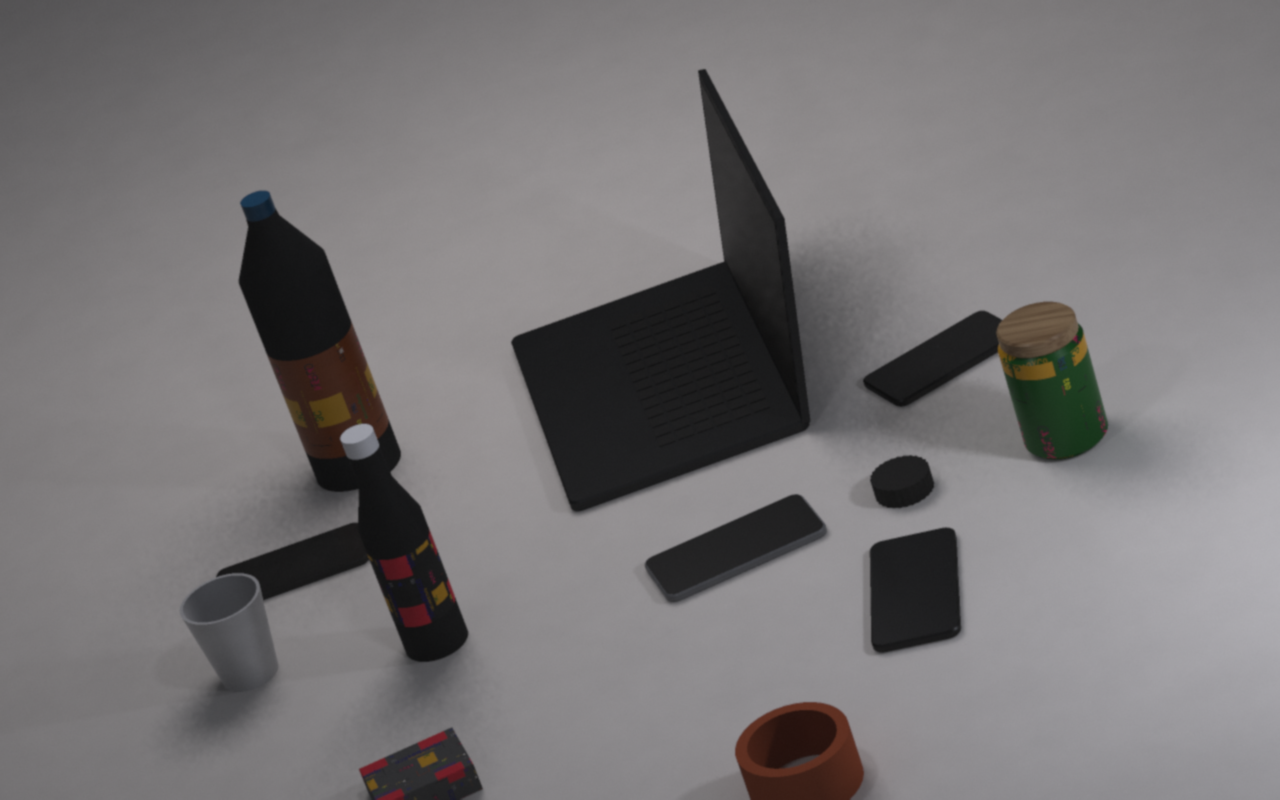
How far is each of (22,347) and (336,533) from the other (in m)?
0.686

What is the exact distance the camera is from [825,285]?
390.9 cm

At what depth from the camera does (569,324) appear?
3.966 meters

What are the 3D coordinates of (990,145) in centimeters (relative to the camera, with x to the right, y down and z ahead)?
(36.2, -26.3, 405.5)

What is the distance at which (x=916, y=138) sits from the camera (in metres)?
4.113

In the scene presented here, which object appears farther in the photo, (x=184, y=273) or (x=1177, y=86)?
(x=184, y=273)

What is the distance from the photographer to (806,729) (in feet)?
10.646

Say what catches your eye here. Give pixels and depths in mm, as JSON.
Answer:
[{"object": "bottle", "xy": [310, 342], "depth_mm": 3751}, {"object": "jar", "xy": [1051, 380], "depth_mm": 3474}]

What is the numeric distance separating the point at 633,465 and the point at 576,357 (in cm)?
23.5

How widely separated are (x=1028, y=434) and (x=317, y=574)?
0.692m

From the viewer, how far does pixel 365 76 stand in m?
4.635

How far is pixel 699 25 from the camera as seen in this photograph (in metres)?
4.492

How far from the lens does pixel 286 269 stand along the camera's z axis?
3.720 metres

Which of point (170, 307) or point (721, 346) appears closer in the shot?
point (721, 346)

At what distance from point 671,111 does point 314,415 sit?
0.720m

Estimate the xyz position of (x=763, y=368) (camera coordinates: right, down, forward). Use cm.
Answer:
(11.9, -3.0, 378.4)

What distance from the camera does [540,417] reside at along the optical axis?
3827 mm

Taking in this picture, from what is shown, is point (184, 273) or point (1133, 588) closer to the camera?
point (1133, 588)
